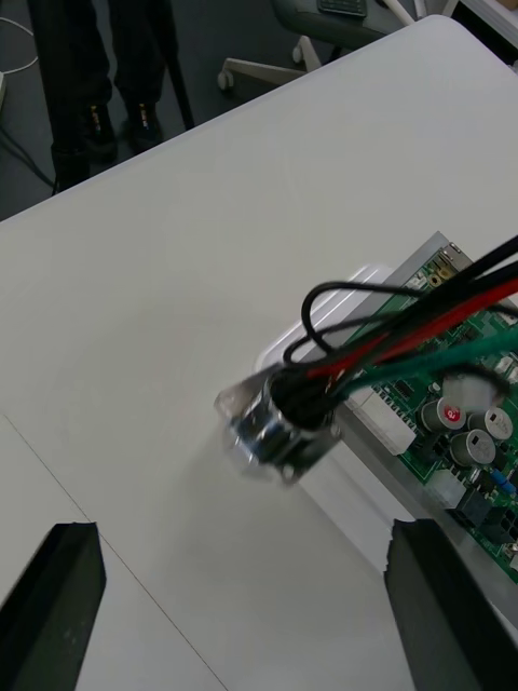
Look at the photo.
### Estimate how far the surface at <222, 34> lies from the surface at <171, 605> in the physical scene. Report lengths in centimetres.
Roughly 184.4 centimetres.

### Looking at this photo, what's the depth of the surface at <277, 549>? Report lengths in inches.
Roughly 12.8 inches.

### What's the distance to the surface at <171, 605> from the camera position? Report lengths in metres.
Roughly 0.295 metres.

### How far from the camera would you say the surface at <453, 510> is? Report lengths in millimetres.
Roughly 207 millimetres.

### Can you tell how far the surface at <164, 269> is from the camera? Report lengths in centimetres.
Roughly 39.1 centimetres.

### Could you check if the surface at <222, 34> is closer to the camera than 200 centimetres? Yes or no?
Yes.

